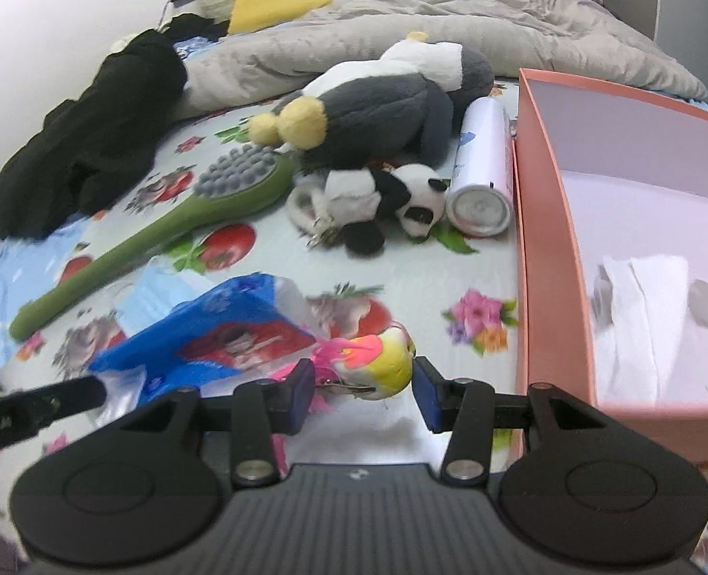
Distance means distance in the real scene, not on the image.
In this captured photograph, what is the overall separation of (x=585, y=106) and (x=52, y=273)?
0.721 metres

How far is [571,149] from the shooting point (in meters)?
0.321

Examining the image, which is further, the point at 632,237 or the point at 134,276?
the point at 134,276

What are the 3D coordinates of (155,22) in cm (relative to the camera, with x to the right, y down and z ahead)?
(-113.6, -149.0, 137.9)

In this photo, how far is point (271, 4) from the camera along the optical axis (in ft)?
3.993

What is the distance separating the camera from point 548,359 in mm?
149

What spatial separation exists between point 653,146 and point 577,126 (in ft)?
0.333

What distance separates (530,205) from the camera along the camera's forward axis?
23.4 centimetres

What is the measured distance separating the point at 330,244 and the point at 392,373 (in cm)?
19.9

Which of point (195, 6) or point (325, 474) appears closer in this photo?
point (325, 474)

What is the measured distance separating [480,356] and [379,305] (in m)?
0.087

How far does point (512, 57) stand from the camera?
47.5 cm

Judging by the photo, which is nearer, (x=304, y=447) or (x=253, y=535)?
(x=253, y=535)

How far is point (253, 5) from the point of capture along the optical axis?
123.2 centimetres

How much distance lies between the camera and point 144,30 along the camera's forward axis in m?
1.390

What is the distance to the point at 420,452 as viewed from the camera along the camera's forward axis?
0.657ft

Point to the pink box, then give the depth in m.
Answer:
(544, 252), 0.185 m

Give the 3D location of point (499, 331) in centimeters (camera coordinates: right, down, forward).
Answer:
(10.6, 3.2, 24.4)

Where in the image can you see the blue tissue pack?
[220, 330]
